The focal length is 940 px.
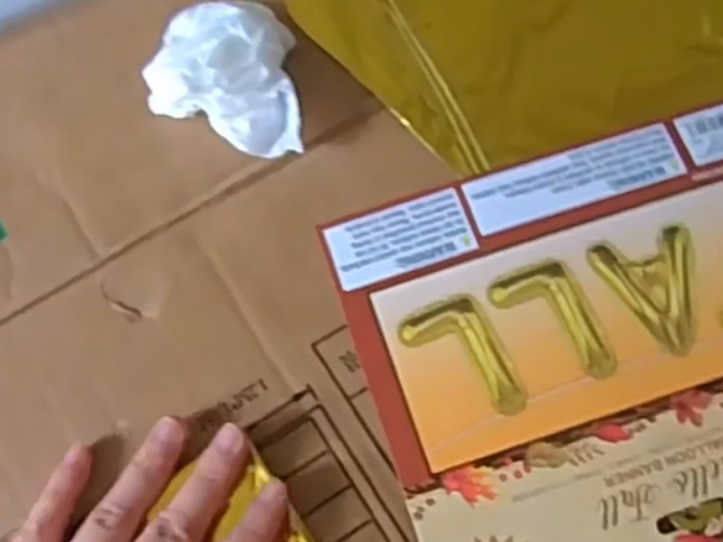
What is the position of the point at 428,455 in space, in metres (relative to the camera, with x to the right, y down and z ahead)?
(0.025, 0.069, 0.356)

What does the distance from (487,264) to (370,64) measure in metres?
0.106

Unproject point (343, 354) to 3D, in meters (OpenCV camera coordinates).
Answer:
(-0.007, 0.033, 0.371)

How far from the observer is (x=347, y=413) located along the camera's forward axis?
36.4cm

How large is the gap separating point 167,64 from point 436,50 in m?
0.118

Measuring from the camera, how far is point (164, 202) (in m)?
0.392

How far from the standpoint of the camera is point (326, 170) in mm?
396

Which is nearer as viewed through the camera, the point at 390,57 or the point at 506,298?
the point at 506,298

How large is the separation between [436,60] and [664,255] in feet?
0.422

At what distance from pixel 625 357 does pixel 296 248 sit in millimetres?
136

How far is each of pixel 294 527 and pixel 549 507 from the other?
0.094 meters

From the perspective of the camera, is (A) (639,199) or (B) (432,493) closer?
(B) (432,493)

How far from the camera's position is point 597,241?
382 millimetres

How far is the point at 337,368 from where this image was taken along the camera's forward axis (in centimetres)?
36.9

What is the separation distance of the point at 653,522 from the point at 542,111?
17.3cm

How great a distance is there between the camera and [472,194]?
0.389 meters

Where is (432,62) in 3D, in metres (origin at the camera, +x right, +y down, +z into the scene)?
(0.031, -0.093, 0.414)

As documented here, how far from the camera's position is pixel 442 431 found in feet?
1.178

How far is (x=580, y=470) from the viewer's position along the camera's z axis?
35.3cm

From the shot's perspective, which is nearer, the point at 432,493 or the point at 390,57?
the point at 432,493

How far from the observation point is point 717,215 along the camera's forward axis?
15.19 inches
